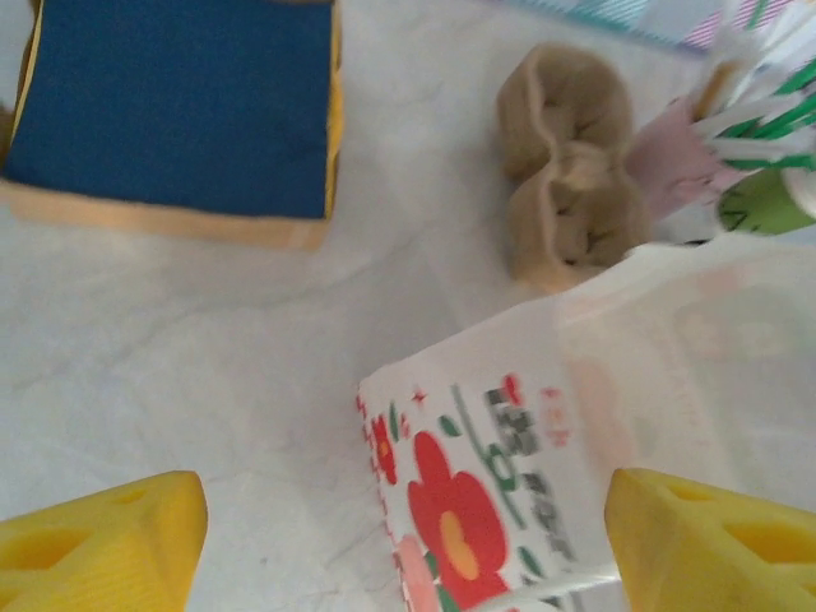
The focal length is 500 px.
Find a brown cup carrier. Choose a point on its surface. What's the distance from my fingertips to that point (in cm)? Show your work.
Where the fingertips would meet: at (405, 497), depth: about 9.3 cm
Brown cup carrier: at (579, 216), depth: about 44.1 cm
Forward = object depth - fingertip depth = 44.1 - 9.3 = 34.8 cm
Right of the fingertips: about 15.7 cm
Down from the fingertips: about -11.6 cm
Distance = sqrt(forward^2 + right^2 + down^2) = sqrt(34.8^2 + 15.7^2 + (-11.6)^2) = 39.9 cm
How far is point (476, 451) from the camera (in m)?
0.208
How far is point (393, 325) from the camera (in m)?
0.406
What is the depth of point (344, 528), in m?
0.353
